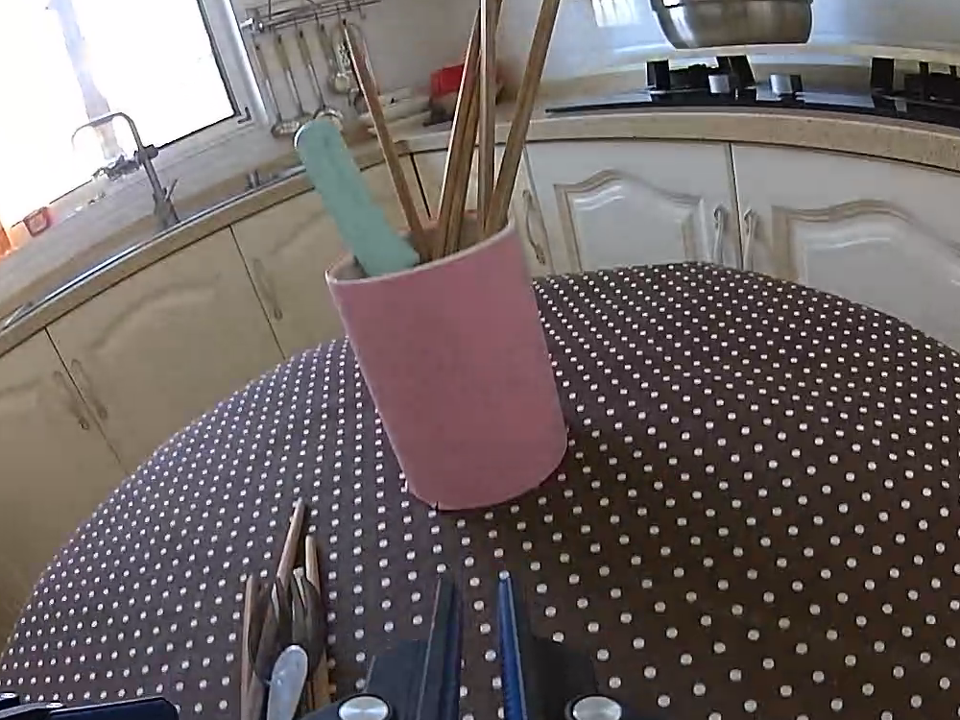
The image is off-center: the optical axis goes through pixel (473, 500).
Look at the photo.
Query: In cm, what is the displacement from the camera's optical center to the teal handle? Use the axes x right, y up, z forward.
Result: (-4.2, 8.5, 24.6)
Query: Determine the vector, in cm, from the camera's origin to the pink cup, with components along x right, y up, z forward.
Result: (-1.1, 4.0, 21.4)
